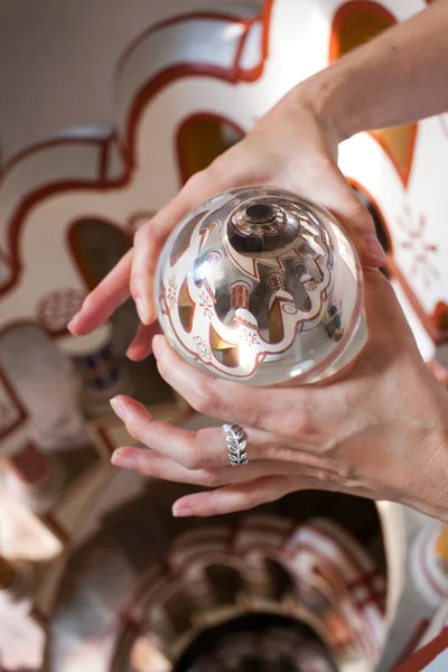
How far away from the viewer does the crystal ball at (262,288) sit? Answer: 45.4 centimeters
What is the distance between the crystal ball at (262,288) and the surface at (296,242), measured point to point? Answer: 2.7 centimeters
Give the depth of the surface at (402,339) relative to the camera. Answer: 51.1 centimeters
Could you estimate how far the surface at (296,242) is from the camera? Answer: 46.0 centimeters
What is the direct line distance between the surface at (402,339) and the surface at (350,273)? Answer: 6.0 centimeters
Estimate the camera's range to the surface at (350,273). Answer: 47.1 centimeters
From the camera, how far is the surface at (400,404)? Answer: 50.1 centimeters
